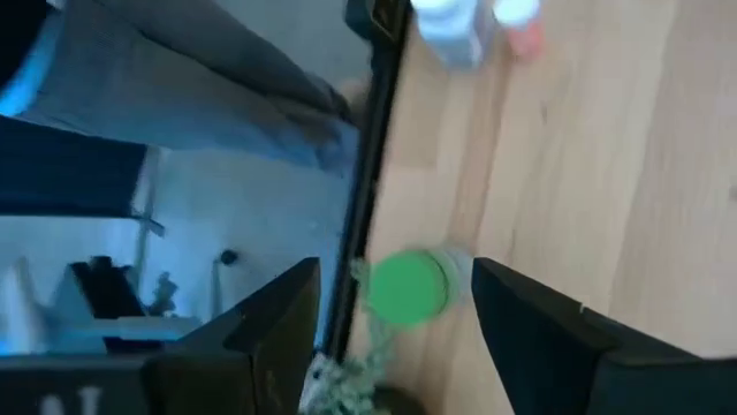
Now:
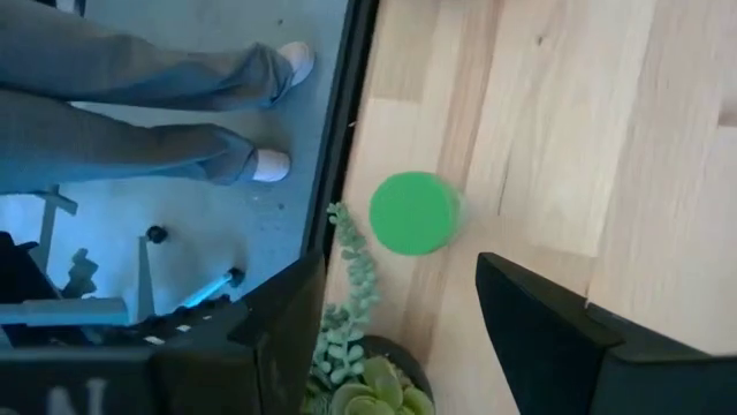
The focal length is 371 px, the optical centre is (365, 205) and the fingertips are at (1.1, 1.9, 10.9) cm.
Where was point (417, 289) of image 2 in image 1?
[431, 345]
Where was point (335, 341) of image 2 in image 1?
[349, 393]
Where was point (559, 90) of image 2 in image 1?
[563, 161]
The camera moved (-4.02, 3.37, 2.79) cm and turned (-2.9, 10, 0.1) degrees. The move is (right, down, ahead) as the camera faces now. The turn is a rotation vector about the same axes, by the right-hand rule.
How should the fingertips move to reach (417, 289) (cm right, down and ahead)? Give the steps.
Same point in image 1: (431, 345)
Lens distortion: small
Corrected for the turn = (431, 345) rotated by (2.9, -10, -0.1) degrees = (365, 322)
Disparity in x = 365 - 417 = -52 px
Pixels from centre = 365 - 365 = 0 px
Depth = (focal length * move right - pixels from centre * move ahead) / disparity = (371 * (-4.02) - 0 * 2.79) / (-52) = (-1491.42 - 0) / (-52) = -1491.42 / (-52) = 28.7 cm
Right of the camera = (x - centre x) * depth / focal length = (417 - 365) * 28.7 / 371 = 4.0 cm
Down from the camera = (y - centre y) * depth / focal length = (289 - 205) * 28.7 / 371 = 6.5 cm
From the fingertips = (right, down, depth) - fingertips = (4.0, 6.5, 28.7) - (1.1, 1.9, 10.9) = (2.9, 4.6, 17.8) cm
Between the fingers? no
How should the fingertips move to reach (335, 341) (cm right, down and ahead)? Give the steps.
Same point in image 1: (349, 393)
Lens distortion: small
Corrected for the turn = (349, 393) rotated by (2.9, -10, -0.1) degrees = (284, 374)
Disparity in x = 284 - 335 = -51 px
Pixels from centre = 284 - 365 = -81 px
Depth = (focal length * move right - pixels from centre * move ahead) / disparity = (371 * (-4.02) - (-81) * 2.79) / (-51) = (-1491.42 - (-225.99)) / (-51) = -1265.43 / (-51) = 24.8 cm
Right of the camera = (x - centre x) * depth / focal length = (335 - 365) * 24.8 / 371 = -2.0 cm
Down from the camera = (y - centre y) * depth / focal length = (341 - 205) * 24.8 / 371 = 9.1 cm
From the fingertips = (right, down, depth) - fingertips = (-2.0, 9.1, 24.8) - (1.1, 1.9, 10.9) = (-3.1, 7.2, 13.9) cm
Between the fingers? no
